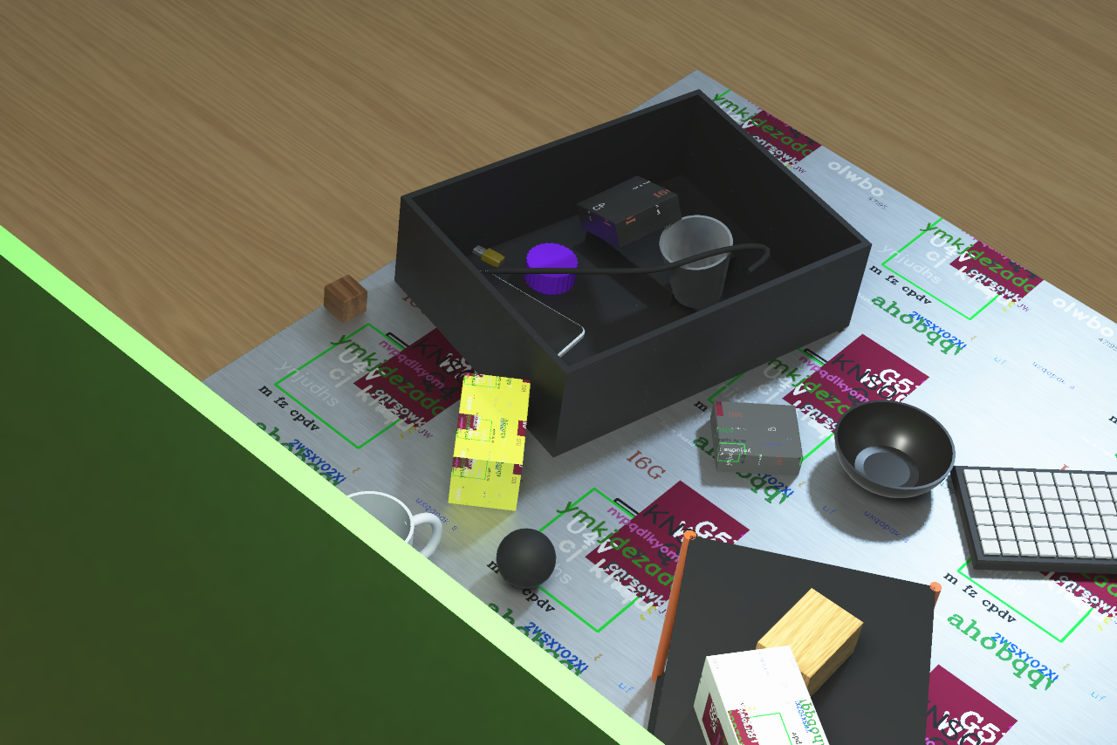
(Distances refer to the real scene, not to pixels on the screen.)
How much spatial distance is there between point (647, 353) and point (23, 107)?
2094 mm

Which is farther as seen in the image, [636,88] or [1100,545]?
[636,88]

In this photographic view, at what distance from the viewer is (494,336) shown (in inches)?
85.48

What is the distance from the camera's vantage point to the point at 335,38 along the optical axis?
4.134 metres

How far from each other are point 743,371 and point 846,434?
14.1 centimetres

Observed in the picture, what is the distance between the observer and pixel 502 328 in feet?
7.057

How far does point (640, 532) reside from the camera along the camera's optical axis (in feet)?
6.888

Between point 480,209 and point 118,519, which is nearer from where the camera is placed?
point 118,519

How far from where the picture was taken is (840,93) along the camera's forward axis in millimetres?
4189

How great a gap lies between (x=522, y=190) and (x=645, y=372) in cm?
29.7

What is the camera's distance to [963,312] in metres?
2.384

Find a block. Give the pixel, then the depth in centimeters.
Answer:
(815, 637), 171.8 centimeters

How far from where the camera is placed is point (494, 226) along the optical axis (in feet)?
7.707

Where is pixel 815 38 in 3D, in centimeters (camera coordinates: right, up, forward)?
(51.8, 67.3, 431.2)

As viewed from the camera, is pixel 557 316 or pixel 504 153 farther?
pixel 504 153

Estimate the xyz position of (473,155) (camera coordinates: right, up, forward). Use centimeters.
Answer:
(-15.6, 39.8, 392.8)

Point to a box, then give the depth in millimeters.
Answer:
(756, 438), 2170 millimeters

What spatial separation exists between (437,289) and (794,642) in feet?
2.250

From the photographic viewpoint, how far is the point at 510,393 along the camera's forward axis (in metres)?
2.119
